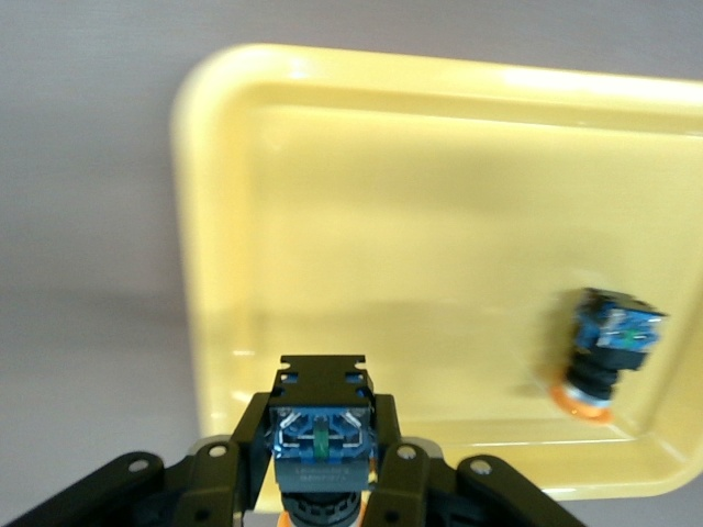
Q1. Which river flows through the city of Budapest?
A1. The Danube flows through Budapest.

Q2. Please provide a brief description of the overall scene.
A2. A shallow yellow tray rests on a plain grey surface, and a small black, blue and orange component lies inside it. In the foreground, a black gripper holds a similar component near the edge of the tray.

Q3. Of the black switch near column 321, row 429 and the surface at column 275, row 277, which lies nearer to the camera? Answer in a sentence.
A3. Out of the black switch near column 321, row 429 and the surface at column 275, row 277, closest to the camera is the black switch near column 321, row 429.

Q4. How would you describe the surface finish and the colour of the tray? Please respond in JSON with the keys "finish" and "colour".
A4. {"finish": "smooth and glossy", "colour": "yellow"}

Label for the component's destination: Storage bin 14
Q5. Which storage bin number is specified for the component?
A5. The component is assigned to storage bin 14.

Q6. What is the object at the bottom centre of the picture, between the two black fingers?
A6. It is a small component with a black and translucent blue housing and an orange part at its lower end.

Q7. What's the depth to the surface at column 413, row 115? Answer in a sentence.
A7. The distance between the lens and the surface at column 413, row 115 is 21.0 cm.

